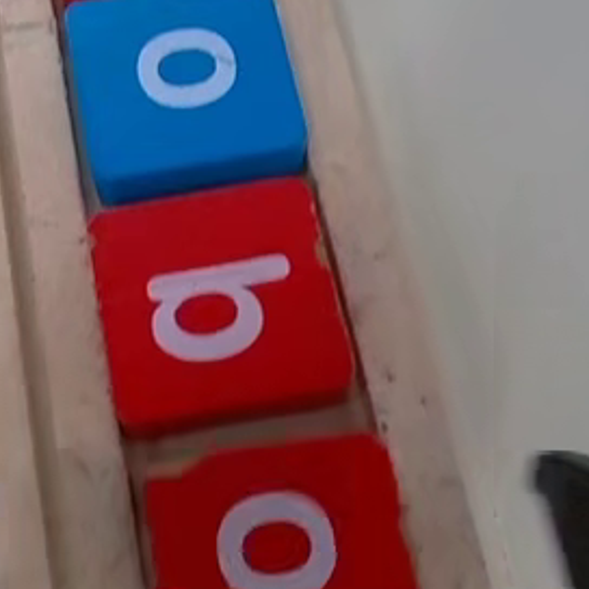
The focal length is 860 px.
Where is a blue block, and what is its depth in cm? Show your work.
Position in the image: (185, 87)
Opposite edges: (79, 105), (290, 68)
Size in the image = √((290 - 79)² + (105 - 68)²) = 214 px
Real size ≈ 3.0 cm
Depth = focal length × real size / size in the image = 860 × 3.0 / 214 = 12.1 cm
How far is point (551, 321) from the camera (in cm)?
12.4
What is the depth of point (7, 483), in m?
0.108
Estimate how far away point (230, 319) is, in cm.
10.8
